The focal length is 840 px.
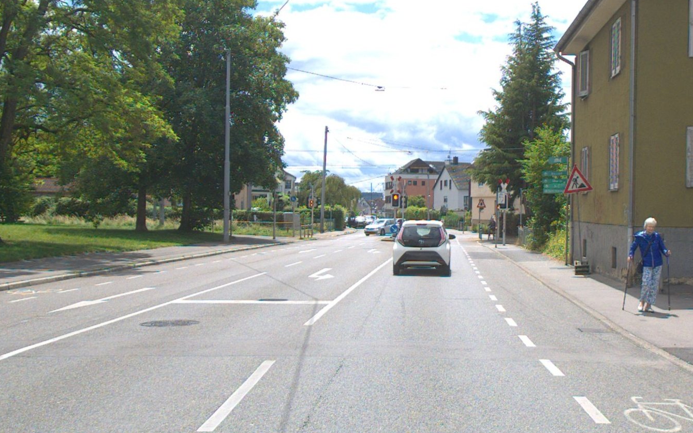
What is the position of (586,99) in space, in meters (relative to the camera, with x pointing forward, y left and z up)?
(24.97, -7.29, 3.40)

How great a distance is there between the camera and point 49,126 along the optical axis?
32368 mm

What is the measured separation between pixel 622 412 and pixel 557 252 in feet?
88.1

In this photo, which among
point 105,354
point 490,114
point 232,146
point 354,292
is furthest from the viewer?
point 490,114

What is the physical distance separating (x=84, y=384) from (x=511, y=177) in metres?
61.2

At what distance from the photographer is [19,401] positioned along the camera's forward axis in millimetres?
7184

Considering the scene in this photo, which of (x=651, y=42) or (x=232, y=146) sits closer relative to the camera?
(x=651, y=42)

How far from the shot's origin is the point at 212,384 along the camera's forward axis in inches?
309

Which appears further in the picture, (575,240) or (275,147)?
(275,147)

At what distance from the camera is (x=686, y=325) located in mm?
12253

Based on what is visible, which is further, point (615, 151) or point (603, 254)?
point (603, 254)

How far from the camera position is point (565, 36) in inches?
1004

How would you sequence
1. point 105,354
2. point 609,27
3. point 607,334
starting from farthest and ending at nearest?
1. point 609,27
2. point 607,334
3. point 105,354

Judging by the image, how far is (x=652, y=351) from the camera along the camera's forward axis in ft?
32.8

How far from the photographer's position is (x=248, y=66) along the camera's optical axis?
5027 cm

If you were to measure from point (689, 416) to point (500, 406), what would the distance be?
1514 millimetres

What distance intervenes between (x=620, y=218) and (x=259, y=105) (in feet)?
106

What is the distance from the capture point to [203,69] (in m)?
48.9

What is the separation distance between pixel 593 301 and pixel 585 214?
982 cm

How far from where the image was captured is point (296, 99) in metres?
54.9

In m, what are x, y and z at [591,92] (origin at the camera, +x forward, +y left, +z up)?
(24.20, -7.21, 3.48)

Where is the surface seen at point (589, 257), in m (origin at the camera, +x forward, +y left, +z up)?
(24.48, -7.24, -1.16)

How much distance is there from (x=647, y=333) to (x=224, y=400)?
667cm
